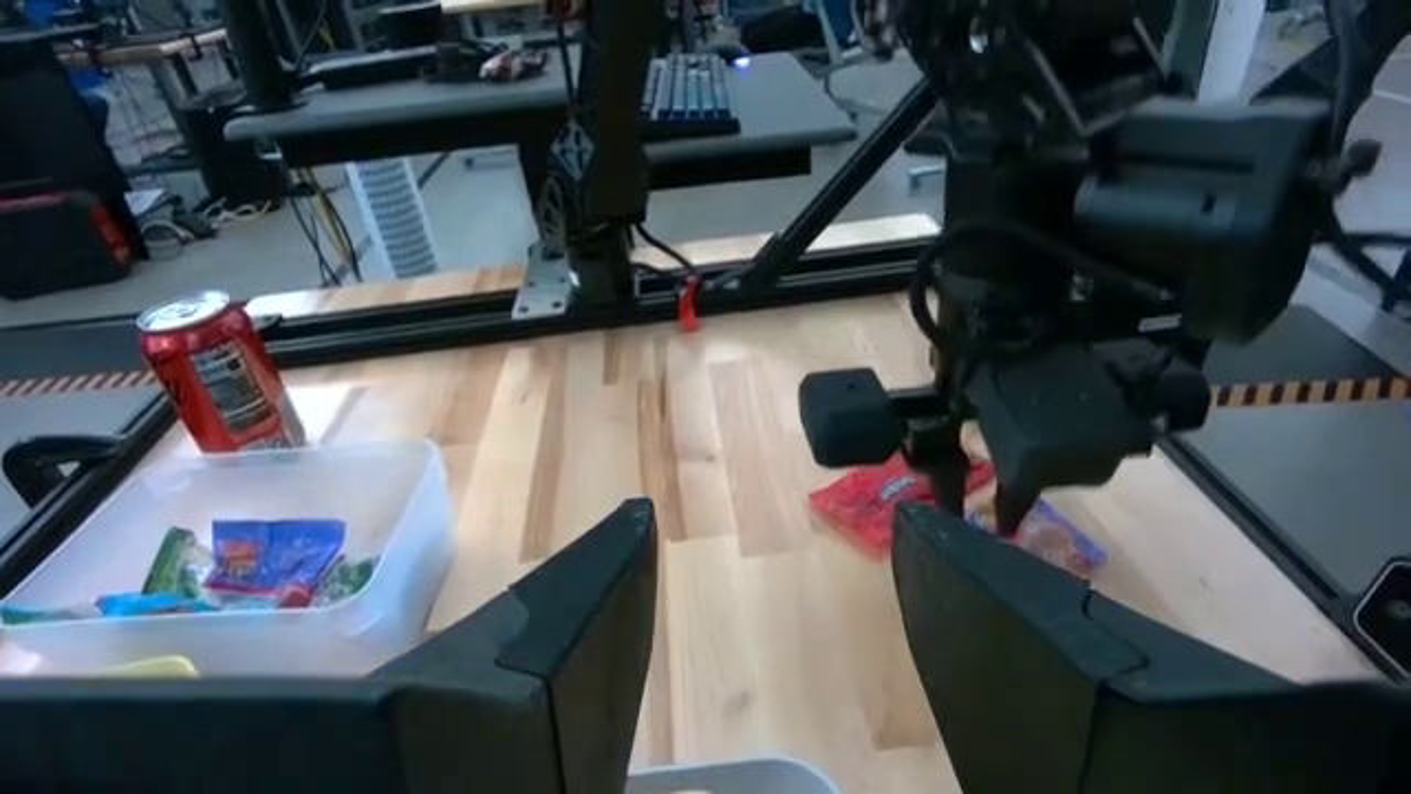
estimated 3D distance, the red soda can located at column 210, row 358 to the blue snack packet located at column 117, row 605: 18.8 centimeters
